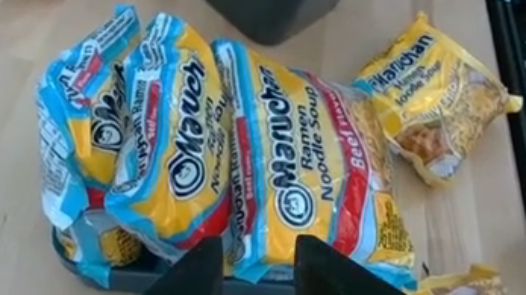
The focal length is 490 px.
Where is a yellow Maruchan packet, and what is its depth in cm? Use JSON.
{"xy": [437, 93], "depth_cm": 40.7}
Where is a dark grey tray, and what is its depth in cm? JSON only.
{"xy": [134, 277], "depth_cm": 26.9}
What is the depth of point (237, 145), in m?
0.250
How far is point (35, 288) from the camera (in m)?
0.305
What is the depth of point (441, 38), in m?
0.436
